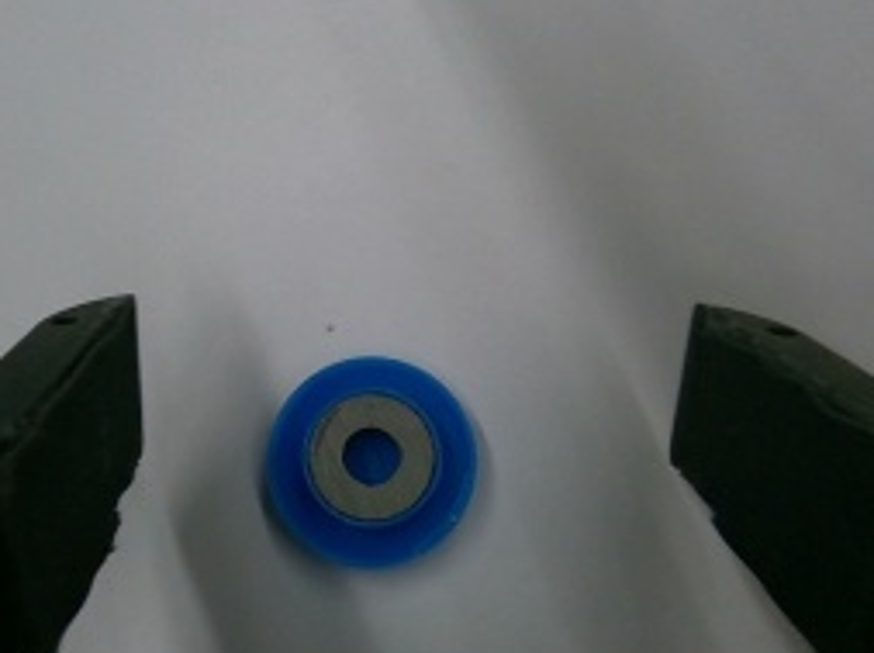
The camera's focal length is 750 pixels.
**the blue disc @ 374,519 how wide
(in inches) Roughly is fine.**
1 inch.

